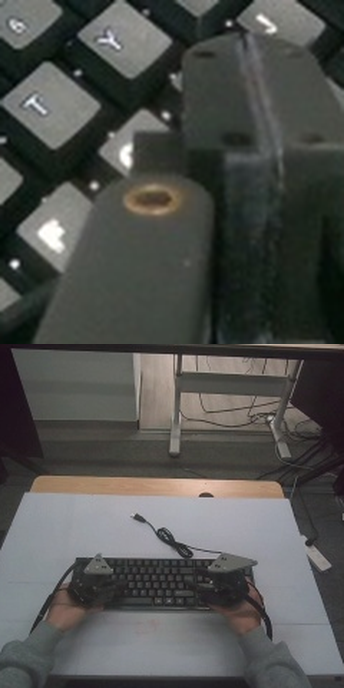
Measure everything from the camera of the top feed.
**How far away does pixel <92, 21> sit from the point where this was shot, in centimeters? A rough figure will do. Leave out the unit.**
14

**Is pixel <4, 261> less than 20 centimeters from the camera?**
Yes.

**Which is nearer to us in this shot, pixel <53, 342> or pixel <290, 225>?**
pixel <53, 342>

**Compute the depth of pixel <37, 108> in camera coordinates. (in centimeters) A rough figure will do. Leave out the unit.**
12

**Report the depth value at pixel <176, 33>. (in centimeters) A rough figure will do. Leave out the unit.**
14

**please estimate depth for pixel <17, 238>
(in centimeters) A rough figure will do. Leave out the unit.**
12

